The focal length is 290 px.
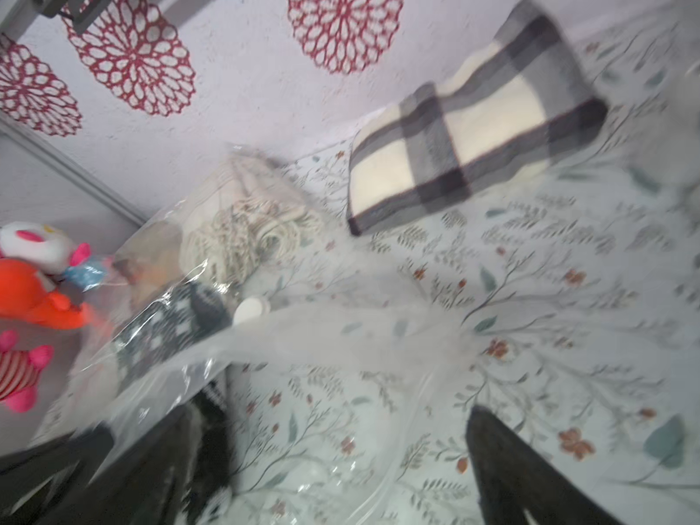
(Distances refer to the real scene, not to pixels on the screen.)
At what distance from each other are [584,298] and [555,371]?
64 mm

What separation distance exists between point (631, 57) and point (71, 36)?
0.82 metres

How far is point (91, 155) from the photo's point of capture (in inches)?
25.58

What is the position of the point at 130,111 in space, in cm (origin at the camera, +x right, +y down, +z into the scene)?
(-44.9, -28.7, 56.4)

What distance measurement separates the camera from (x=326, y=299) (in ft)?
1.23

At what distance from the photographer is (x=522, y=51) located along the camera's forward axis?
33.1 centimetres

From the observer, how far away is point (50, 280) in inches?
22.72

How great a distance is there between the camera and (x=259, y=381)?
0.36 m

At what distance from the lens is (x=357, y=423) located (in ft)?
0.94

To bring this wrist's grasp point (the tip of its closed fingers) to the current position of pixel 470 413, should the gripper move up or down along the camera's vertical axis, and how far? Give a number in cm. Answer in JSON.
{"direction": "down", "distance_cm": 6.8}

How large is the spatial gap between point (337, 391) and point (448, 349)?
120 millimetres

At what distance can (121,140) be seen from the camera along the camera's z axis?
2.025 ft

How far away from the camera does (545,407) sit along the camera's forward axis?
0.24 metres

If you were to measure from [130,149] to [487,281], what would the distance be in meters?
0.77

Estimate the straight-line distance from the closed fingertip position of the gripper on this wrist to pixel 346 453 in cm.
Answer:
21.8

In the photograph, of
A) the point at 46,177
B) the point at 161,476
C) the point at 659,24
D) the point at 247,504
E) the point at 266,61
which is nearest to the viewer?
the point at 161,476

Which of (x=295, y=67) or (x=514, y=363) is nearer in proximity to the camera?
(x=514, y=363)

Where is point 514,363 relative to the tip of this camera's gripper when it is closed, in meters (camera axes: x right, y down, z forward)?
(0.144, 0.030, 0.164)

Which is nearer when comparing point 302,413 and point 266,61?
point 302,413

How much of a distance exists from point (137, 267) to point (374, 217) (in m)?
0.44

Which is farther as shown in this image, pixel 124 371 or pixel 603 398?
pixel 124 371

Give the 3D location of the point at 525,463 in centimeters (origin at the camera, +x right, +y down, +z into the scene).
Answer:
(4.2, 4.5, 7.4)

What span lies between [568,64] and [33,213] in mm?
999

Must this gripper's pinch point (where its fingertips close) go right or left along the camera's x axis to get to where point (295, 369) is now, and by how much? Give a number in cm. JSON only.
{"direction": "left", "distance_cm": 5.9}

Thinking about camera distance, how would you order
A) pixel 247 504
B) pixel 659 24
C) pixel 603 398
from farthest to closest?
pixel 659 24, pixel 247 504, pixel 603 398

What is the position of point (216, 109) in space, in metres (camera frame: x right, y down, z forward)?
(-0.265, -0.283, 0.560)

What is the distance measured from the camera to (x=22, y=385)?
0.51m
